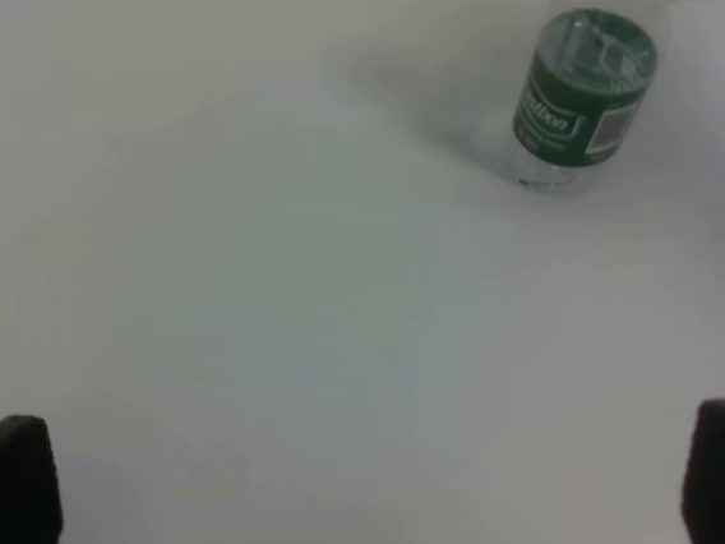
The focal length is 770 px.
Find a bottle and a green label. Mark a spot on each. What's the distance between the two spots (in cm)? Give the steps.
Bottle: at (601, 42), depth ≈ 34.1 cm
Green label: at (573, 125), depth ≈ 37.3 cm
Offset across the image ≈ 3.0 cm
Depth offset = 37.3 - 34.1 = 3.2 cm
Distance = sqrt(offset across the image^2 + depth offset^2) = sqrt(3.0^2 + 3.2^2) = 4.4 cm
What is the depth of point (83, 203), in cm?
41.2
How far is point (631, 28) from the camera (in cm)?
33.8
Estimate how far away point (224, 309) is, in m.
0.371
